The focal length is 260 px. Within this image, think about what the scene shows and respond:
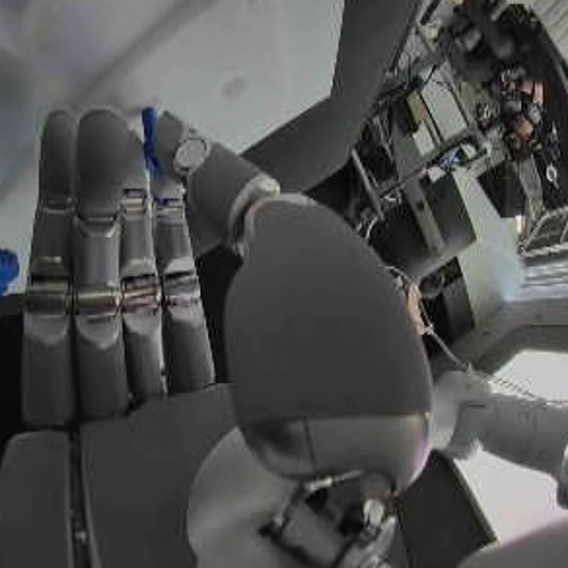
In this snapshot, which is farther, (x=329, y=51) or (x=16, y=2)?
(x=329, y=51)

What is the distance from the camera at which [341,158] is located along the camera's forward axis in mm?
541

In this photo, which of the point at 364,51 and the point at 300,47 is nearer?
the point at 300,47

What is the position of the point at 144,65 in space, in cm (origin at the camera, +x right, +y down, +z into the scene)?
(-6.0, -8.1, 9.0)

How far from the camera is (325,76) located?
202 mm

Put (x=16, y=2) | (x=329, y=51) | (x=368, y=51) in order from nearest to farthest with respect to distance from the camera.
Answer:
(x=16, y=2) → (x=329, y=51) → (x=368, y=51)

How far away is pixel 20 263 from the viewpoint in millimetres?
159

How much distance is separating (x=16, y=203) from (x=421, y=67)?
141.6cm

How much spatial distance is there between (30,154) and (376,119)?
56.05 inches

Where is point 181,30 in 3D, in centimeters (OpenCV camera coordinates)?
(-4.0, -9.0, 8.6)

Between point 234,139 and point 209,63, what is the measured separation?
97 millimetres

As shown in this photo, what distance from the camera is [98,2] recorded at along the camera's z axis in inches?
2.05

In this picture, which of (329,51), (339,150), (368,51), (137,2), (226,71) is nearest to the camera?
(137,2)

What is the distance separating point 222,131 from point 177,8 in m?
0.113

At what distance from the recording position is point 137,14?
2.61 inches

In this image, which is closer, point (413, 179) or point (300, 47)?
point (300, 47)

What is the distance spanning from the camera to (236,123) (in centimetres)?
19.0

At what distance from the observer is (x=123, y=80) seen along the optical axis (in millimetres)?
89

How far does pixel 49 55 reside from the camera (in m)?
0.054

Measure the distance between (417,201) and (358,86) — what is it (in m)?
1.019

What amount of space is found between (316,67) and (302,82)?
1.6 cm

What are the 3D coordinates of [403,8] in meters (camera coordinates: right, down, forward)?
(0.114, -0.172, 0.163)

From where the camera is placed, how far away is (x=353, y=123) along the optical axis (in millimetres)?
366
